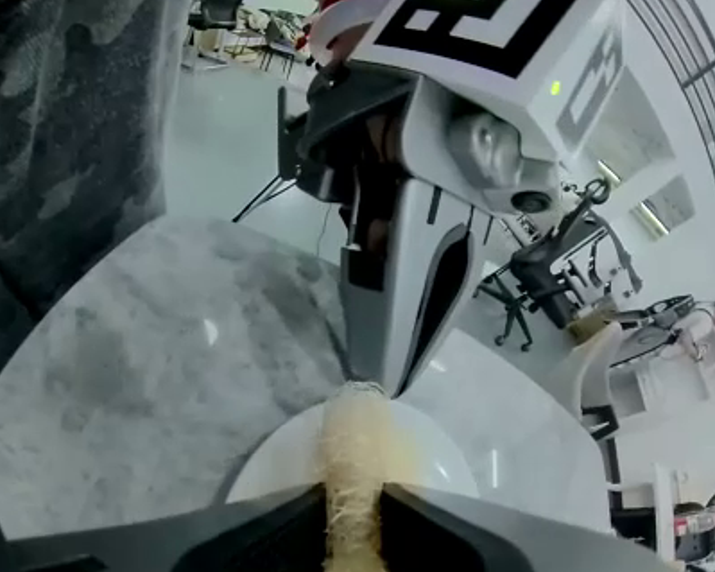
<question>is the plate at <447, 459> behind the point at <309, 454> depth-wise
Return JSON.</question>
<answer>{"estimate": true}</answer>
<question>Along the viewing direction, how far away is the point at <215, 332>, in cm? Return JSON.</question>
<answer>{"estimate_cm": 13.1}</answer>
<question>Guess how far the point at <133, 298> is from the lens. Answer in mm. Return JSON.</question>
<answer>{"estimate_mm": 120}</answer>
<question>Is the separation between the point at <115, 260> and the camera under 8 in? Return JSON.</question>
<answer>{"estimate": true}</answer>
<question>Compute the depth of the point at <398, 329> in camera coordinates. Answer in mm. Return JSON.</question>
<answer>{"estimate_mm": 112}</answer>
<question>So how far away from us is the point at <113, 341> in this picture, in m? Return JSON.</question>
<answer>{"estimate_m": 0.102}</answer>
